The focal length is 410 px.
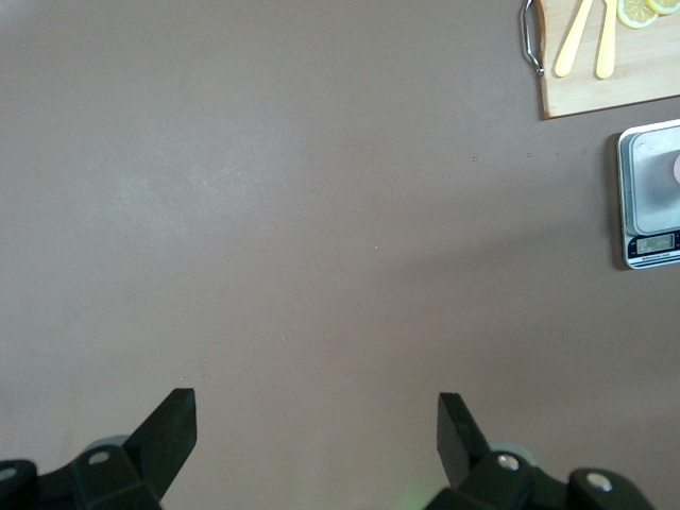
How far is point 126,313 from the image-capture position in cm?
62.4

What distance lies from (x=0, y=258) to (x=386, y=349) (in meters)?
0.594

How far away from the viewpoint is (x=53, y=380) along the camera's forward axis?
0.641 meters

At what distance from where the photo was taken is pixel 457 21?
1.837 ft

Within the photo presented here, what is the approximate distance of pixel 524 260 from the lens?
0.620 meters

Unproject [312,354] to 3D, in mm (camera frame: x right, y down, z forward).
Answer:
(-47, 147, 640)

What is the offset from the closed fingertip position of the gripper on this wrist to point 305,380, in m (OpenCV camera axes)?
(-0.049, 0.129, 0.483)

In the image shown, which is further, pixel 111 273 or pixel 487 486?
pixel 111 273

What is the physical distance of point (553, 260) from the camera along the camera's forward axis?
0.621 metres

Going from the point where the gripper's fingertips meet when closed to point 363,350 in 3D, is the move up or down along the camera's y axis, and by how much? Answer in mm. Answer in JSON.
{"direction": "down", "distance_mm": 78}

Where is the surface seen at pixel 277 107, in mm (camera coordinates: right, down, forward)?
(-92, -213, 576)

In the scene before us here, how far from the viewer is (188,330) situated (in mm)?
631

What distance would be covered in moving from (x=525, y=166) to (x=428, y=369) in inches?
13.33

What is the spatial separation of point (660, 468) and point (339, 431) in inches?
21.24

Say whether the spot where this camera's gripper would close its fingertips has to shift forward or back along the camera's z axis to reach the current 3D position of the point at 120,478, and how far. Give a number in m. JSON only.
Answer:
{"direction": "back", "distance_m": 0.061}

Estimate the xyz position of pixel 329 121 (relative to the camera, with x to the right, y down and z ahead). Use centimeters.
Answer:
(-1.9, -19.5, 58.1)

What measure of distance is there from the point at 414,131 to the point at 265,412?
489 mm

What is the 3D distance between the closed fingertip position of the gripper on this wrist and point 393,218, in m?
0.466

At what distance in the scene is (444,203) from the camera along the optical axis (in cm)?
60.3

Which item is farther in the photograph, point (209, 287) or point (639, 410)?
point (639, 410)

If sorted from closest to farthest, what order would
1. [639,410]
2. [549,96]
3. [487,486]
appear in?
[487,486]
[549,96]
[639,410]

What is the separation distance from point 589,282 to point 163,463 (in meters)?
0.662

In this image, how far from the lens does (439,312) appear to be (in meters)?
0.632

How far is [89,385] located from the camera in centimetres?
64.3

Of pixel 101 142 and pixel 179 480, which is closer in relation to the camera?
pixel 101 142

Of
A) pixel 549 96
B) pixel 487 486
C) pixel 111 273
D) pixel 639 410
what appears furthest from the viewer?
pixel 639 410

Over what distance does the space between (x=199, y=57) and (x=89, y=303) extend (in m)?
0.396
